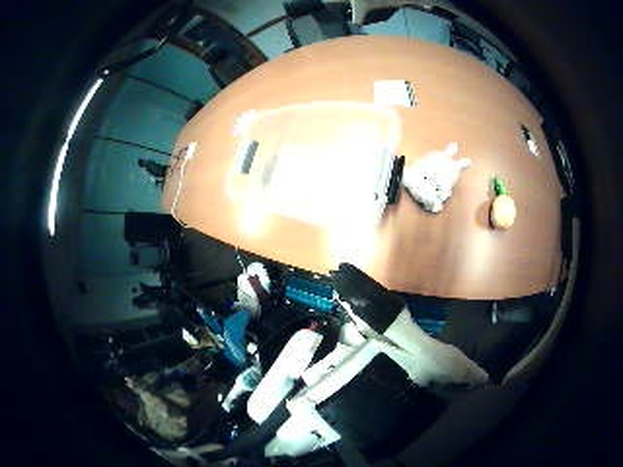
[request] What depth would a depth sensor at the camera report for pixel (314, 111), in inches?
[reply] approx. 12.9 inches
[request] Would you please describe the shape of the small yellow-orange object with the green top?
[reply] Rounded
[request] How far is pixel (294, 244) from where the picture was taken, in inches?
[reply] approx. 20.4 inches
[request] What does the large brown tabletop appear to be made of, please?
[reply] Wood or a wood-like material
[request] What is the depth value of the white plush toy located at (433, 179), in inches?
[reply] approx. 10.9 inches
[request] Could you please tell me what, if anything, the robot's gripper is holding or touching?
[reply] No gripper can be clearly made out in this view, and nothing is visibly being held.
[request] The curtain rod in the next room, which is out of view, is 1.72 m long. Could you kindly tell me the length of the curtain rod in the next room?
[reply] 1.72 m
